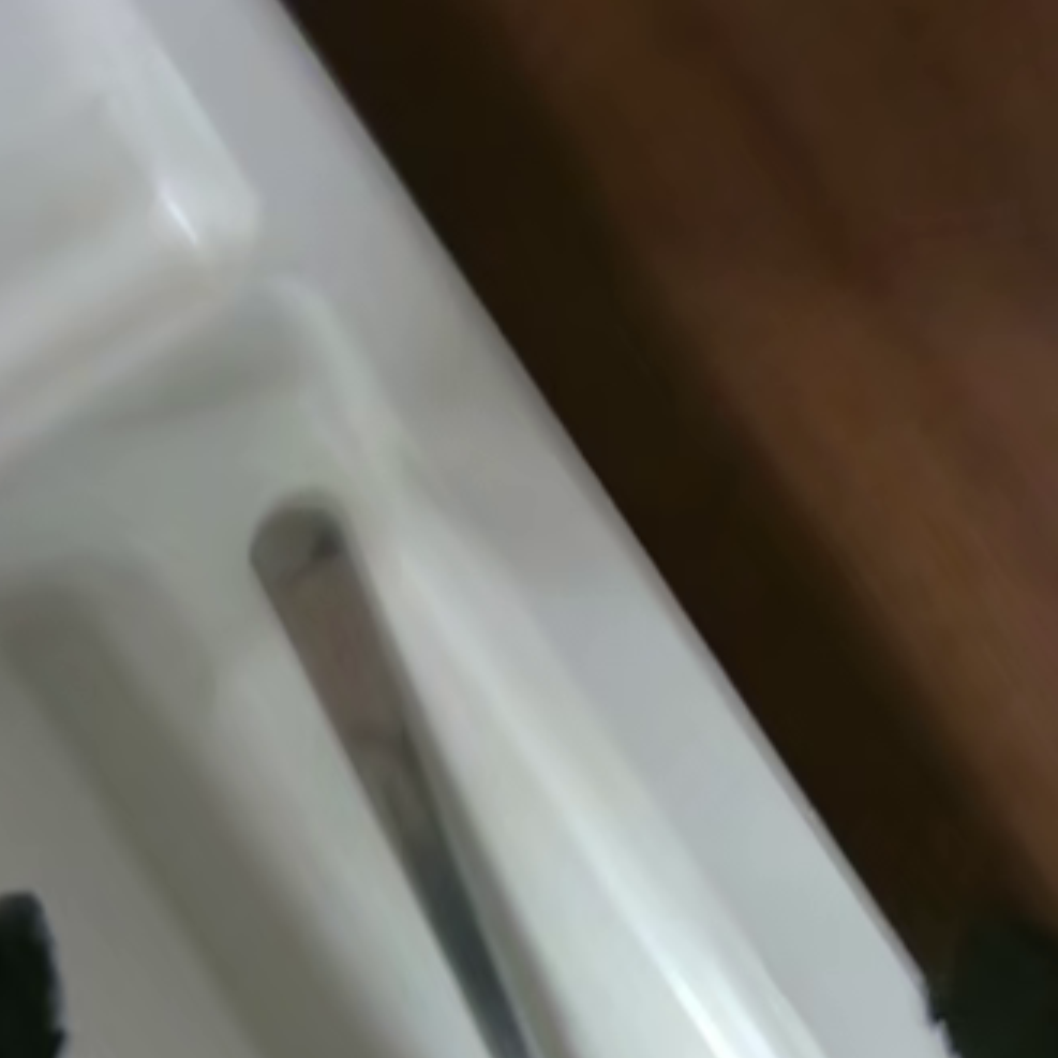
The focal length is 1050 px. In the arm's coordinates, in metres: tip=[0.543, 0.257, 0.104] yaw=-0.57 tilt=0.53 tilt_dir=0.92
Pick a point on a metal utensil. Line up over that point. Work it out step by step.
Metal utensil: at (307, 570)
Going straight down, the gripper lands at: (471, 802)
Gap right in the picture: about -0.032 m
Gap up in the picture: about 0.045 m
Picture right, in the arm's axes = (cos(yaw), sin(yaw)) = (cos(-0.57), sin(-0.57)) = (0.842, -0.540)
Picture up, in the arm's axes = (-sin(yaw), cos(yaw)) = (0.540, 0.842)
Move = gap right * picture right + gap up * picture up = -0.032 * (0.842, -0.540) + 0.045 * (0.540, 0.842) = (-0.003, 0.055) m
New position = tip + move = (0.543, 0.257) + (-0.003, 0.055) = (0.540, 0.312) m
Distance to move = sqrt((-0.003)^2 + 0.055^2) = 0.055 m
Lined up before moving (within 0.02 m)? 0.055 >= 0.02, so no
